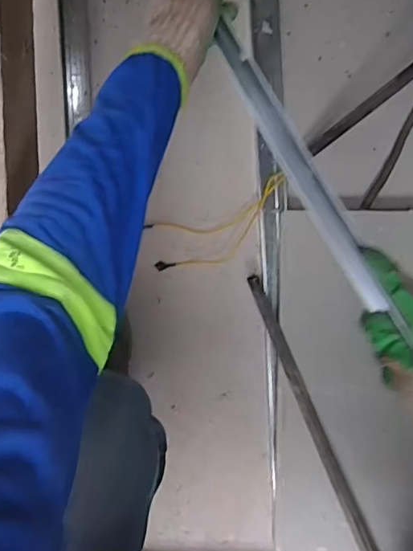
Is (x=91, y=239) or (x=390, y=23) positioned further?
(x=390, y=23)

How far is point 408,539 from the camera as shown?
94.3 centimetres

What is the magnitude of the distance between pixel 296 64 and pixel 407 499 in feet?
2.544

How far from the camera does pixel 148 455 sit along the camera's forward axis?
393 millimetres

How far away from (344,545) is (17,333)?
2.850ft

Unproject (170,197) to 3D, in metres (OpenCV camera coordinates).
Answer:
(-0.065, -0.139, 0.878)

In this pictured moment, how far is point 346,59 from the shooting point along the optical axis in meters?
0.890

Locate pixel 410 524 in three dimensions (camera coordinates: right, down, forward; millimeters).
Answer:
(342, 419, 940)

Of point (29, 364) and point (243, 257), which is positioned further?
point (243, 257)

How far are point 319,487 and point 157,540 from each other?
11.90 inches

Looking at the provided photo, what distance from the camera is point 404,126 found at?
0.905m

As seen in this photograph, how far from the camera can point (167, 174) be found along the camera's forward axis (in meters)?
0.866

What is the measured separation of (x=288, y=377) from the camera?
0.896 m

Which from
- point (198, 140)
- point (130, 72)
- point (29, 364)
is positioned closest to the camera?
point (29, 364)

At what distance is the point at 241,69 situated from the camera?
461mm

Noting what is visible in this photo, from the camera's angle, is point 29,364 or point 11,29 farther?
point 11,29

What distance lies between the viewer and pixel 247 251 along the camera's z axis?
90.2cm

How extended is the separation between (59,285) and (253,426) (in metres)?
0.724

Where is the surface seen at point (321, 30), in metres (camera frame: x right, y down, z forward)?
(0.199, -0.429, 0.875)

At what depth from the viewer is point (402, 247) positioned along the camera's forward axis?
893mm

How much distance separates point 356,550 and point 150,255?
1.999 ft

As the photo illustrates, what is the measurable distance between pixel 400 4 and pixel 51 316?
0.895m

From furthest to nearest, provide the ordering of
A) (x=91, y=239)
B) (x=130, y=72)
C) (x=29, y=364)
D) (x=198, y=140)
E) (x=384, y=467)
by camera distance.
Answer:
(x=384, y=467), (x=198, y=140), (x=130, y=72), (x=91, y=239), (x=29, y=364)
